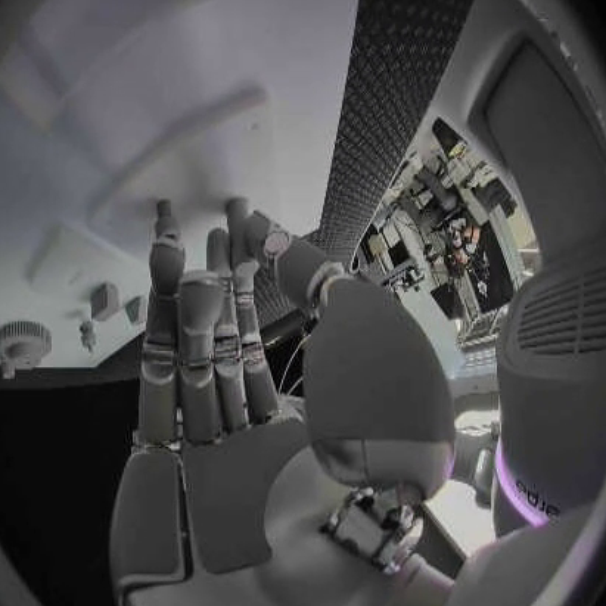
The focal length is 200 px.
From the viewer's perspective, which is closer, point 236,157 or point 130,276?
point 236,157

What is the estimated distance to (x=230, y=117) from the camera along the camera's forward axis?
75 millimetres

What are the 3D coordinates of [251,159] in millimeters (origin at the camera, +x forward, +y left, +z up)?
(105, 30, 70)

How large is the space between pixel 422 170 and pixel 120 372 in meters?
2.759

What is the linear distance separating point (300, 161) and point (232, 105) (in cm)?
6.6

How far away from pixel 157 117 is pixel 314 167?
0.115 m

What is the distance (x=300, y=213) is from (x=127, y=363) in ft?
1.226

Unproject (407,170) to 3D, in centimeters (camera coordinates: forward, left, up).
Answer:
(183.6, -117.0, 115.6)

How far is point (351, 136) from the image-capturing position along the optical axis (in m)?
0.135

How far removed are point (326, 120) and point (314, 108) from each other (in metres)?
0.015

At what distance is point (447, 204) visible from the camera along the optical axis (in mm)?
1823

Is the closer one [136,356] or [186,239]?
[186,239]

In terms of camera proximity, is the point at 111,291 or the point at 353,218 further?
the point at 353,218

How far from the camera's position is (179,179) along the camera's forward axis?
8.5cm

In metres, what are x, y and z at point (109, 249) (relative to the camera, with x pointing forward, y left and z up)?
(0.089, 0.127, 0.029)

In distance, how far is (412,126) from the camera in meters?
0.148

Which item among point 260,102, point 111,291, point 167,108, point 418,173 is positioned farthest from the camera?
point 418,173

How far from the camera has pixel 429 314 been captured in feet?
11.015

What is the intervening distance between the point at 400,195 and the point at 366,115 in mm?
2580

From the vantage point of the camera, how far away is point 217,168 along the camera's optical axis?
0.313 ft

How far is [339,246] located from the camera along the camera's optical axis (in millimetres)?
356

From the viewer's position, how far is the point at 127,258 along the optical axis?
4.11 inches

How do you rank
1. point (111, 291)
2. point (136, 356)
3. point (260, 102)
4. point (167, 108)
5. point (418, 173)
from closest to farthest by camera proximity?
1. point (167, 108)
2. point (260, 102)
3. point (111, 291)
4. point (136, 356)
5. point (418, 173)
